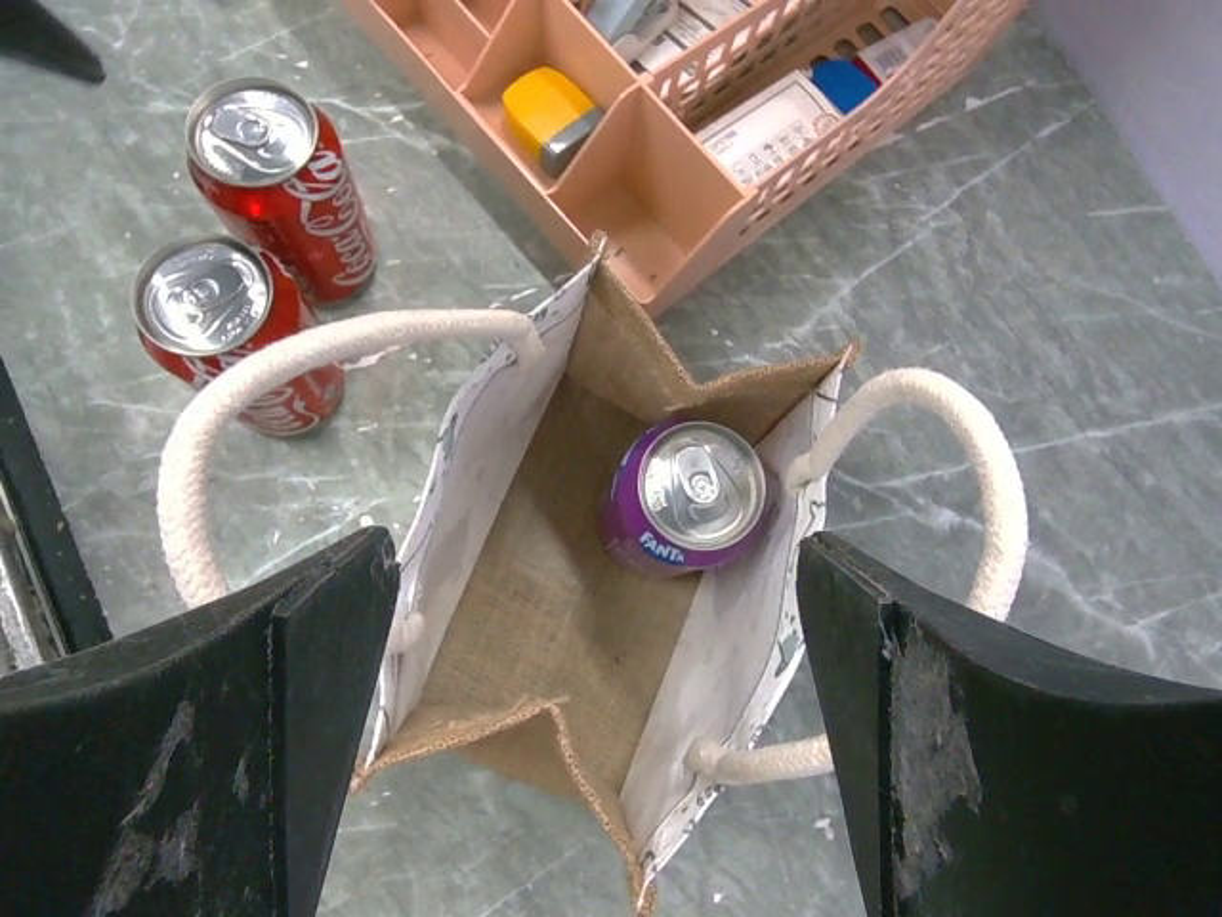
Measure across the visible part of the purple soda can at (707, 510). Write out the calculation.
Physical size ≈ 6.5 cm
Edge pixels: (617, 474), (762, 532)
Size in pixels = √((762 − 617)² + (532 − 474)²) = 156 px
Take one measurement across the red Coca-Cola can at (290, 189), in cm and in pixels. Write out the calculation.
Physical size ≈ 11.9 cm
Edge pixels: (214, 86), (362, 287)
Size in pixels = √((362 − 214)² + (287 − 86)²) = 250 px
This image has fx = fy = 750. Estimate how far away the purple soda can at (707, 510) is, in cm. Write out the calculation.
Depth = focal length × physical size / size in pixels = 750 × 6.5 / 156 = 31.2 cm
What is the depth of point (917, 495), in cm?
44.6
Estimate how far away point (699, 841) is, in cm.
38.7
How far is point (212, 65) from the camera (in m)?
0.447
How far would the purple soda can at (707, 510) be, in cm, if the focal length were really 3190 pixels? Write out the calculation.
Depth = focal length × physical size / size in pixels = 3190 × 6.5 / 156 = 132.9 cm
